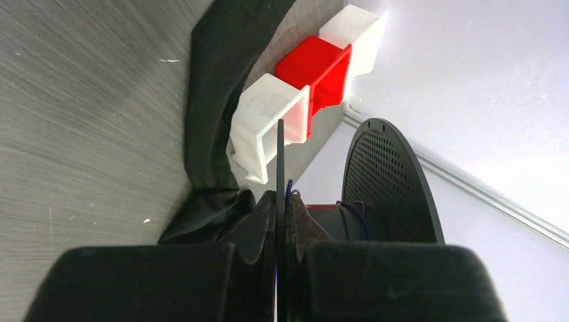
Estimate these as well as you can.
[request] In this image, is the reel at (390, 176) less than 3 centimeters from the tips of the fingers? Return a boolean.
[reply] False
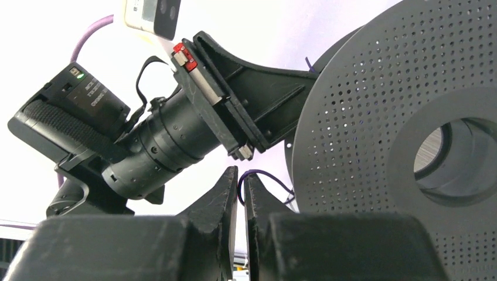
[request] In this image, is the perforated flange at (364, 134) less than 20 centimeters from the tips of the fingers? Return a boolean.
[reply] True
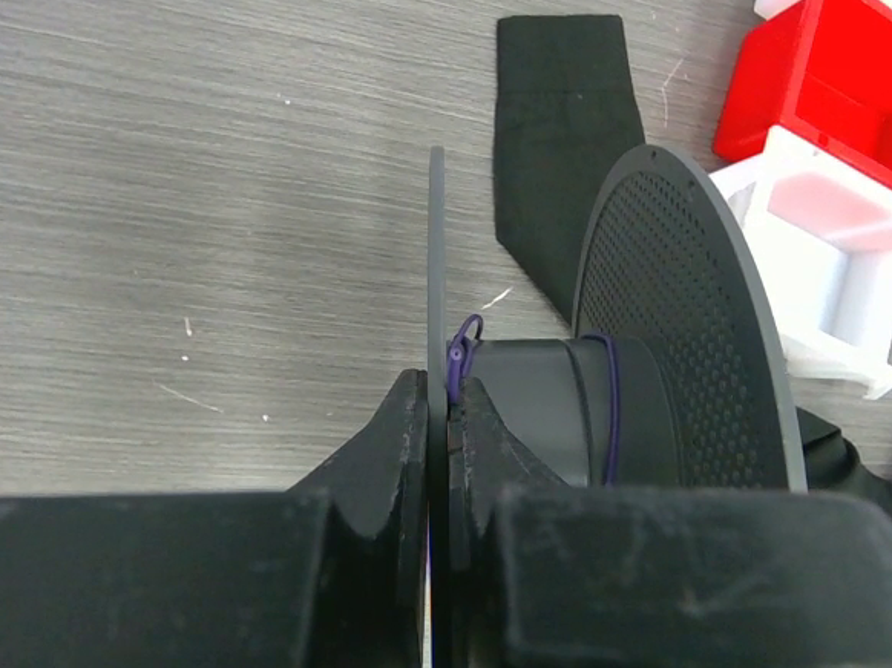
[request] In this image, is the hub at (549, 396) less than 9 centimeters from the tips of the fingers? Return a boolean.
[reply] True
